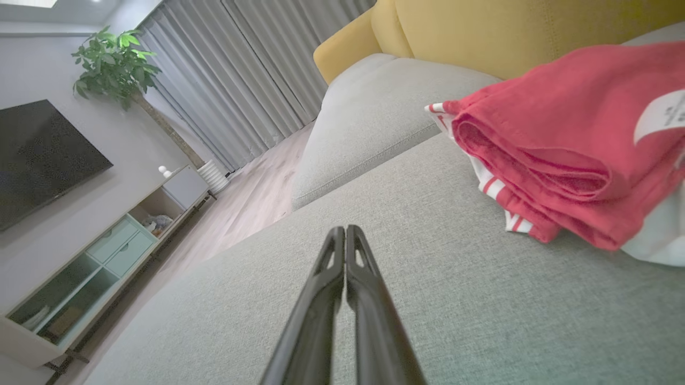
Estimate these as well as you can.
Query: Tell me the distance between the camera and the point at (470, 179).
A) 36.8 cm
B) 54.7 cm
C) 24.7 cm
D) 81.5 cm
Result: C)
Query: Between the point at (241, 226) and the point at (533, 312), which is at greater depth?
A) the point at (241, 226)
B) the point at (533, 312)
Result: A)
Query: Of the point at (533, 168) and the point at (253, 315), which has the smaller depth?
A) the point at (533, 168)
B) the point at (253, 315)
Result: A)
